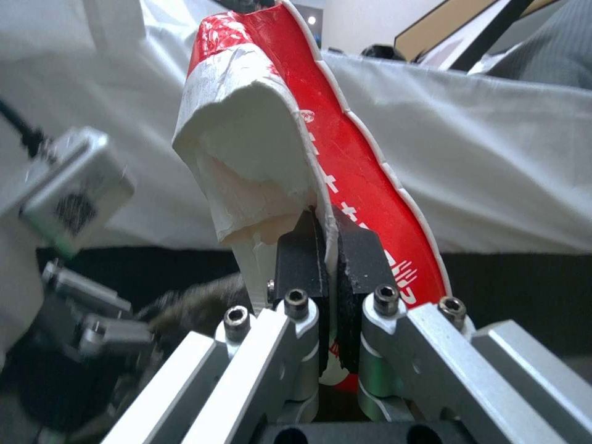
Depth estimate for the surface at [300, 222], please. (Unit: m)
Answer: 0.126 meters
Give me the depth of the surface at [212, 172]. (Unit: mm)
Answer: 139 millimeters
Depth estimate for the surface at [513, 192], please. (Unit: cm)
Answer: 28.1 centimeters
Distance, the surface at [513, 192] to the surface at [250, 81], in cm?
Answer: 28.0 centimeters
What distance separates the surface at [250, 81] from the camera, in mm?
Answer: 115 millimeters
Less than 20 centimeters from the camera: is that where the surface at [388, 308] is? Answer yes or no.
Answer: yes
